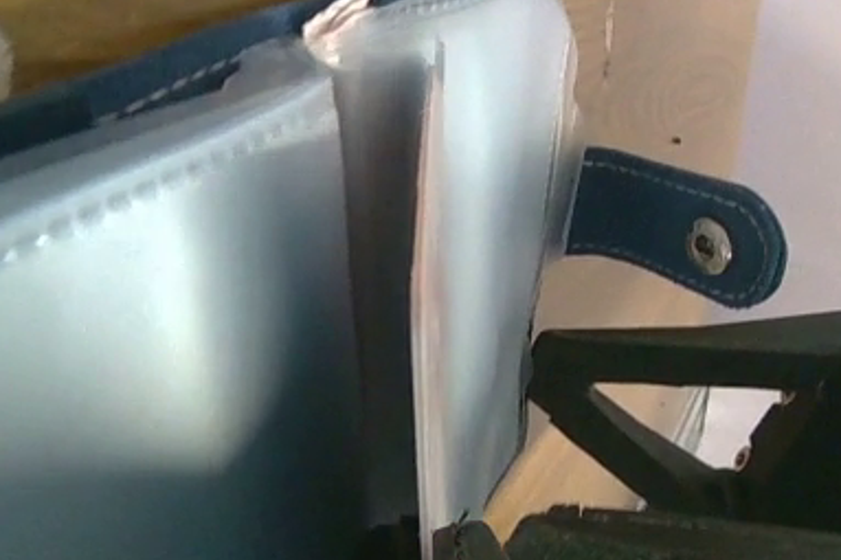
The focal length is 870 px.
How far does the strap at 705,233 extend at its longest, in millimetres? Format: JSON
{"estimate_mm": 40}
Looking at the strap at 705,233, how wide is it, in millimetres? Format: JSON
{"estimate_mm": 20}
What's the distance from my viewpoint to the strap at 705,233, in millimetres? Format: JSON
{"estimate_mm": 150}
